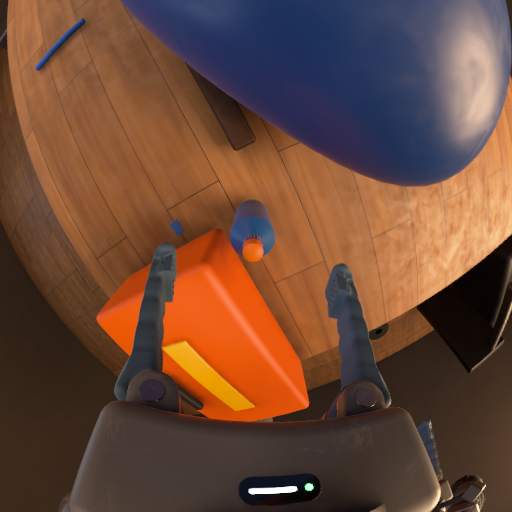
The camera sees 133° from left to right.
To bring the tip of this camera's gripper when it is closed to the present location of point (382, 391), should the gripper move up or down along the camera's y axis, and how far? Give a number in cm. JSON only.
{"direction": "down", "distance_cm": 4.5}

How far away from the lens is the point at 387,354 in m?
1.61

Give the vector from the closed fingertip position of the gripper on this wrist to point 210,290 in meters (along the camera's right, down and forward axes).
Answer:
(-0.049, 0.027, 0.061)

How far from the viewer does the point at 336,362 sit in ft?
5.22

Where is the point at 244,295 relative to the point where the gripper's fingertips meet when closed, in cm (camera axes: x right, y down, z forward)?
(-1.5, 4.3, 12.6)

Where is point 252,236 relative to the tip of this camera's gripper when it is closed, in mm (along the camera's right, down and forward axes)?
(-2, -31, 50)

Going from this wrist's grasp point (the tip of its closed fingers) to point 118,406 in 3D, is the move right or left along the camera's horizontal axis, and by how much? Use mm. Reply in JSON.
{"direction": "left", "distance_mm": 36}

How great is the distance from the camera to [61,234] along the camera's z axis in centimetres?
106.8

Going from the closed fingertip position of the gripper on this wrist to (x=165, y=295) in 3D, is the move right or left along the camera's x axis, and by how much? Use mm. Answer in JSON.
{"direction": "left", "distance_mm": 59}

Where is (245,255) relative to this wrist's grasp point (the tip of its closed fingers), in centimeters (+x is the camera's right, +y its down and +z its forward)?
(-0.9, -1.2, 3.6)

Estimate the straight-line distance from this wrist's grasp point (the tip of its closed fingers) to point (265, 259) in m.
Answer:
0.20

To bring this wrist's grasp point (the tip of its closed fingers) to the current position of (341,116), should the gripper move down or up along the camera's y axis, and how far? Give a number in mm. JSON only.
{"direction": "up", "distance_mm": 96}

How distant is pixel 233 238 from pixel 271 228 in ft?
0.14

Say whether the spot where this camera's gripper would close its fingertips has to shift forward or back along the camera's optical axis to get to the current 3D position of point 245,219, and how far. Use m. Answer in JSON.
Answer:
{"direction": "forward", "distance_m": 0.063}

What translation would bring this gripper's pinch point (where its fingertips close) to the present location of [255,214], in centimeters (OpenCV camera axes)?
(0.1, -5.9, 7.2)

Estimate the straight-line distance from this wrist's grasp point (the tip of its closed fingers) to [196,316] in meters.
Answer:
0.12

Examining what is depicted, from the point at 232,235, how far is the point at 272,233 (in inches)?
1.77

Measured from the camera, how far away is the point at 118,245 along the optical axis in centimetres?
36.0

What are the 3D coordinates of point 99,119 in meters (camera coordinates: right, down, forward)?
(-0.270, -0.236, 0.260)

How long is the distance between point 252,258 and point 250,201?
0.454 ft
